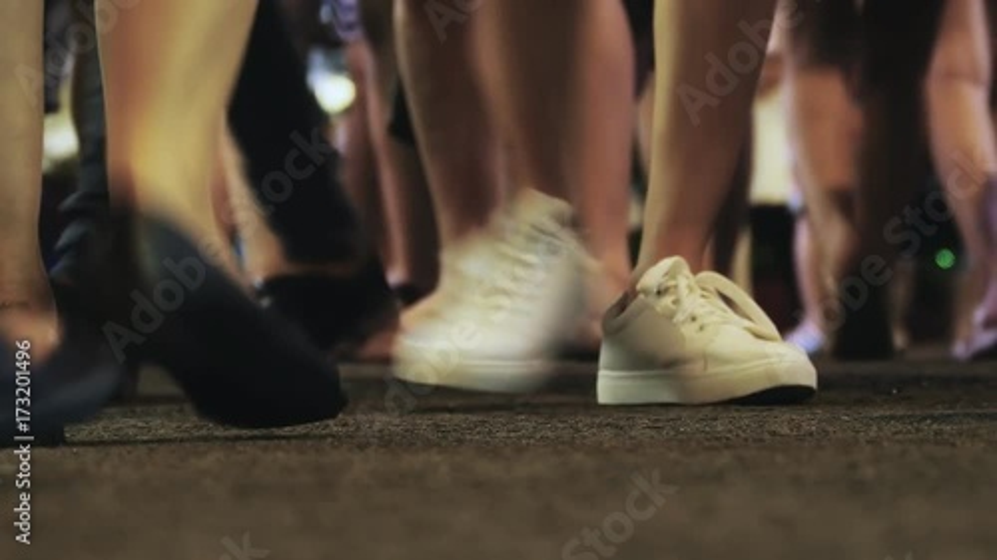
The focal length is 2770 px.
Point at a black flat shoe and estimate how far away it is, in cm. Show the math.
Position in the image: (202, 329)
Edge pixels: (88, 244), (326, 419)
Span in pixels = sqrt((326 - 88)^2 + (419 - 244)^2) = 295 px
True span ≈ 22.6 cm
Distance from the camera = focal length * true span / span in pixels = 2770 * 22.6 / 295 = 212.2 cm
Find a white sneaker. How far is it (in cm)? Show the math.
Position in the image: (696, 345)
Edge pixels: (603, 331), (812, 365)
Span in pixels = sqrt((812 - 603)^2 + (365 - 331)^2) = 212 px
True span ≈ 19.7 cm
Distance from the camera = focal length * true span / span in pixels = 2770 * 19.7 / 212 = 257.4 cm
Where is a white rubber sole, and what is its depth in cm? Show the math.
Position in the image: (704, 383)
Edge pixels: (597, 391), (816, 377)
Span in pixels = sqrt((816 - 597)^2 + (391 - 377)^2) = 219 px
True span ≈ 20.3 cm
Distance from the camera = focal length * true span / span in pixels = 2770 * 20.3 / 219 = 256.8 cm
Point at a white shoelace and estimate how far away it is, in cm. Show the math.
Position in the image: (714, 303)
Edge pixels: (659, 285), (778, 331)
Span in pixels = sqrt((778 - 659)^2 + (331 - 285)^2) = 128 px
True span ≈ 11.9 cm
Distance from the camera = focal length * true span / span in pixels = 2770 * 11.9 / 128 = 257.5 cm
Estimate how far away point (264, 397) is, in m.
2.152
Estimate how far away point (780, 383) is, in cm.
252.5
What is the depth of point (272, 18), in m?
3.053
